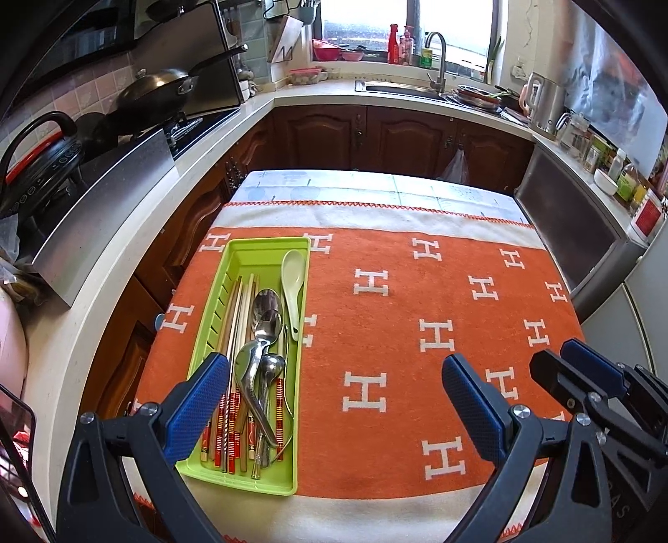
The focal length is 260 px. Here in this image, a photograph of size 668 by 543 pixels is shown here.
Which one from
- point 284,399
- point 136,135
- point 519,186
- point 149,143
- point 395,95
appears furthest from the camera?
point 519,186

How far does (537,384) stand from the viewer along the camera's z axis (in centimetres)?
23.9

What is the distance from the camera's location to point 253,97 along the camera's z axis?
80.9 centimetres

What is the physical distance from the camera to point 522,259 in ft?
1.234

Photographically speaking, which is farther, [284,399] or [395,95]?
[395,95]

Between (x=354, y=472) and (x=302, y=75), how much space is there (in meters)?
1.362

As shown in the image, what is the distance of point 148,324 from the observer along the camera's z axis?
347 mm

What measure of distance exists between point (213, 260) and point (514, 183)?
123.4 centimetres

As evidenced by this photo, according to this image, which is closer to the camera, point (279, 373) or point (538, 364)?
point (538, 364)

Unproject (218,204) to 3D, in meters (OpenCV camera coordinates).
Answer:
(-0.279, -0.195, 0.569)

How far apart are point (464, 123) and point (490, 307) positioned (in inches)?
32.95

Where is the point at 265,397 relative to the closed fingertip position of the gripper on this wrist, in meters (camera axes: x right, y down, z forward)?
(-0.069, 0.083, 0.110)

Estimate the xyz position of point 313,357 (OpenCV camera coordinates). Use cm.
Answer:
(-2.1, 8.4, 28.2)

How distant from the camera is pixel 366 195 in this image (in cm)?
48.1

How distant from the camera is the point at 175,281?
42.7 centimetres

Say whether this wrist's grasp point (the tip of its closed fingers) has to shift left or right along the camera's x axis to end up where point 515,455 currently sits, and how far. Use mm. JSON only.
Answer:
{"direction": "right", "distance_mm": 52}

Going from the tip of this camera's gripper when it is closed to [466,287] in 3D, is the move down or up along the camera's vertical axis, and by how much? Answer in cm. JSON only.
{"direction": "up", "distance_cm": 3.0}

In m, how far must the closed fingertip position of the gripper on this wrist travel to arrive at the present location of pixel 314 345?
0.166

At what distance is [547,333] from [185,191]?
0.653 meters

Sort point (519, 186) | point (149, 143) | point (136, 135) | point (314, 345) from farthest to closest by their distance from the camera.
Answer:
point (519, 186), point (136, 135), point (149, 143), point (314, 345)

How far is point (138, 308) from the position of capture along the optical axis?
32.2 cm

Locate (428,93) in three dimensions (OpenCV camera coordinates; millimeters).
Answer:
(471, -931, 938)

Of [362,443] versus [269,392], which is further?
[269,392]

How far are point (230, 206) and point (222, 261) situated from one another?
0.661 ft

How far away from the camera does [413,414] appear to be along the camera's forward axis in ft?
0.778

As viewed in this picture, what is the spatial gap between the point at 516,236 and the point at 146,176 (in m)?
0.710

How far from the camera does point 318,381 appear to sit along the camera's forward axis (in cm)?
26.4
